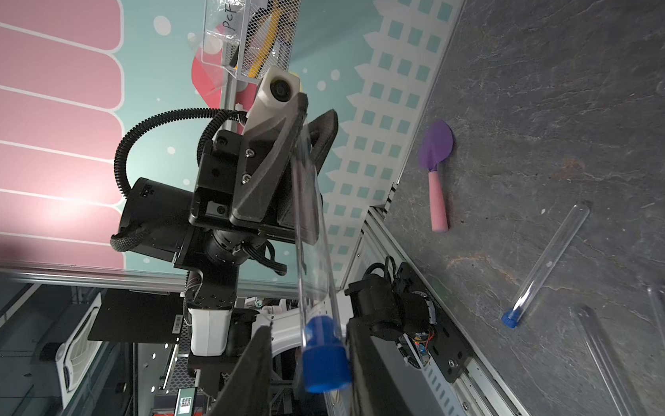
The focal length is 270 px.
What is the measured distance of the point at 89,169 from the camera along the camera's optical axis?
538mm

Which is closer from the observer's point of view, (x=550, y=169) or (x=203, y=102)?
(x=550, y=169)

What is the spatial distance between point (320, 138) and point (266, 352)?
11.4 centimetres

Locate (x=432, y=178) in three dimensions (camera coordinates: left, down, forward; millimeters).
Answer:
(-180, -52, 503)

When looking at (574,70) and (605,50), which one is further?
(574,70)

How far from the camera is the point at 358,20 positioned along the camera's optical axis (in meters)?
0.556

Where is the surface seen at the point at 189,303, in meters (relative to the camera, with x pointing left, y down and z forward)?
(0.174, 0.108, 0.312)

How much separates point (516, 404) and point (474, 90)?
1.407 ft

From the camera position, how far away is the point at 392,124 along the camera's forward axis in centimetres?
67.7

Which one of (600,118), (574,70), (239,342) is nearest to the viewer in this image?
(600,118)

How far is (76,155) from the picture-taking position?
52.0 centimetres

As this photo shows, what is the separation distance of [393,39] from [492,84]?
0.828 ft

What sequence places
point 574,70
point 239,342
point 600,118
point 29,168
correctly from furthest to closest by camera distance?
point 29,168
point 239,342
point 574,70
point 600,118

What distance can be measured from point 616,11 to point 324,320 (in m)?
0.444

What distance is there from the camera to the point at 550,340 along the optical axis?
0.335m

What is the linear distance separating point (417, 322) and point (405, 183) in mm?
280

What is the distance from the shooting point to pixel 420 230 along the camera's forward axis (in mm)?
560

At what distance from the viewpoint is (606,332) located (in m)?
0.294

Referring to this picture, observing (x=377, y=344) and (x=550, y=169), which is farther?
(x=377, y=344)

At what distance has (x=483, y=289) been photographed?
41.8 cm

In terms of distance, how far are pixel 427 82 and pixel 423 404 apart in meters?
0.626

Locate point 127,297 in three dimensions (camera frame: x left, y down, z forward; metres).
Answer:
(0.606, 0.245, 0.740)

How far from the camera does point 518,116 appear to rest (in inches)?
15.64
